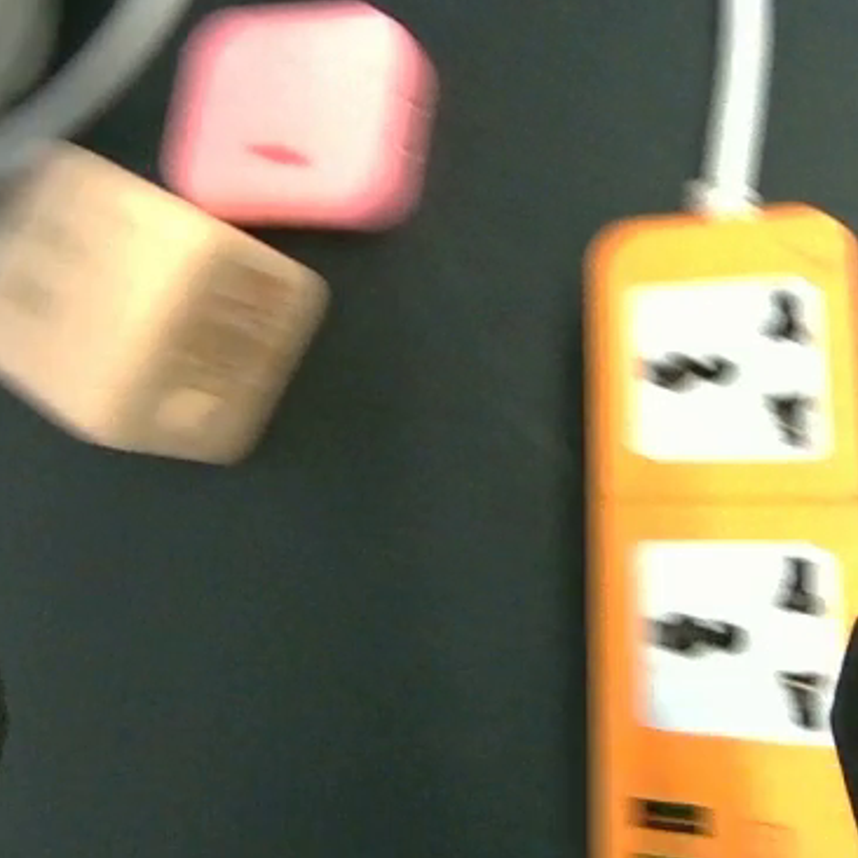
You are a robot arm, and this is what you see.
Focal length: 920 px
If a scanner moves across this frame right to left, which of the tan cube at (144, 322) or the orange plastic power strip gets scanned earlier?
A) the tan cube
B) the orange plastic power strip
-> B
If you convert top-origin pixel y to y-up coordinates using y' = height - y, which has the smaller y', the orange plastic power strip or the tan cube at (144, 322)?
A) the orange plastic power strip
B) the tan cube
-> A
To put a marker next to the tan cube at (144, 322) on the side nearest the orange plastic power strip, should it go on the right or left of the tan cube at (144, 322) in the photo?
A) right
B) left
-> A
